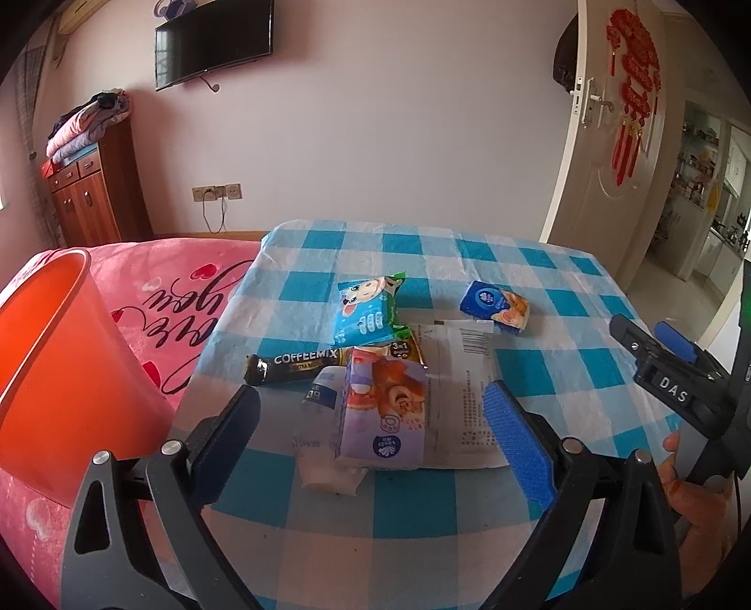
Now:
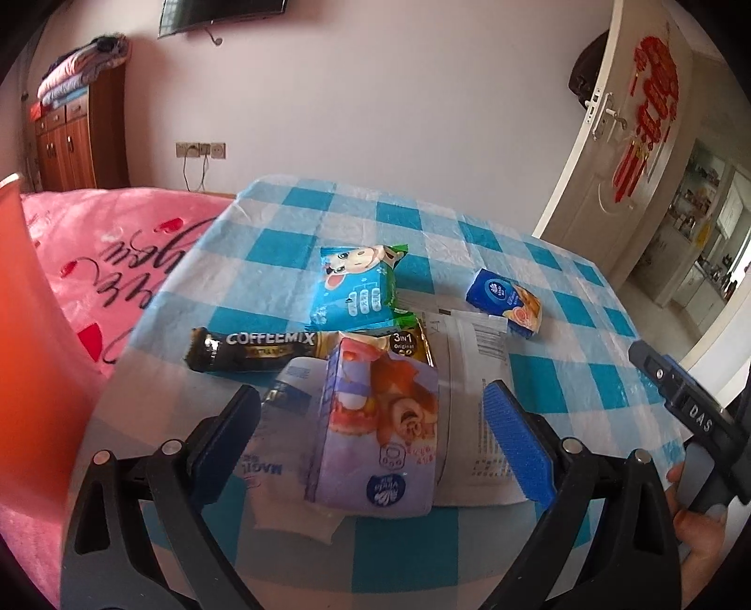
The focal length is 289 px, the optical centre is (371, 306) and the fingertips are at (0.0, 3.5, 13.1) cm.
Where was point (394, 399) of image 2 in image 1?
[390, 386]
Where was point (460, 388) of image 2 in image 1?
[448, 379]
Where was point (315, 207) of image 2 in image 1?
[330, 246]
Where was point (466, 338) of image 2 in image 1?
[454, 341]
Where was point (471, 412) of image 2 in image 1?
[456, 396]
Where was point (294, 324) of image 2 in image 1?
[323, 345]
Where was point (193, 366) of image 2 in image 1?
[250, 382]
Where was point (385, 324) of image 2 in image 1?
[387, 338]
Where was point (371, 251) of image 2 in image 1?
[376, 282]
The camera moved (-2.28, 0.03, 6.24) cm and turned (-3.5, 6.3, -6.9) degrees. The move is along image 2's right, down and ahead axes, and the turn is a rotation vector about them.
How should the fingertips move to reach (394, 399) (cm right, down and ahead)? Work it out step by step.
Same point in image 1: (390, 386)
Lens distortion: small
With the camera's turn undone = (390, 386) rotated by (3.5, -6.3, 6.9) degrees = (350, 367)
Disparity in x = 350 − 394 = -44 px
Pixels from centre = 350 − 371 = -21 px
Depth = (focal length × move right − pixels from centre × move ahead) / disparity = (289 × (-2.28) − (-21) × 6.24) / (-44) = (-658.92 − (-131.04)) / (-44) = -527.88 / (-44) = 12.0 cm
Right of the camera = (x − centre x) × depth / focal length = (394 − 371) × 12.0 / 289 = 1.0 cm
Down from the camera = (y − centre y) × depth / focal length = (399 − 306) × 12.0 / 289 = 3.9 cm
From the fingertips = (right, down, depth) − fingertips = (1.0, 3.9, 12.0) − (0.0, 3.5, 13.1) = (1.0, 0.4, -1.1) cm
If I closed now, would that point be between the fingertips? yes
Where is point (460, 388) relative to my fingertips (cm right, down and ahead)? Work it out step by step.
Same point in image 1: (448, 379)
Lens distortion: small
With the camera's turn undone = (448, 379) rotated by (3.5, -6.3, 6.9) degrees = (406, 366)
Disparity in x = 406 − 460 = -54 px
Pixels from centre = 406 − 371 = 35 px
Depth = (focal length × move right − pixels from centre × move ahead) / disparity = (289 × (-2.28) − 35 × 6.24) / (-54) = (-658.92 − 218.4) / (-54) = -877.32 / (-54) = 16.2 cm
Right of the camera ≈ 5.3 cm
Down from the camera ≈ 4.9 cm
From the fingertips = (right, down, depth) − fingertips = (5.3, 4.9, 16.2) − (0.0, 3.5, 13.1) = (5.3, 1.4, 3.1) cm
If I closed now, would that point be between the fingertips? no
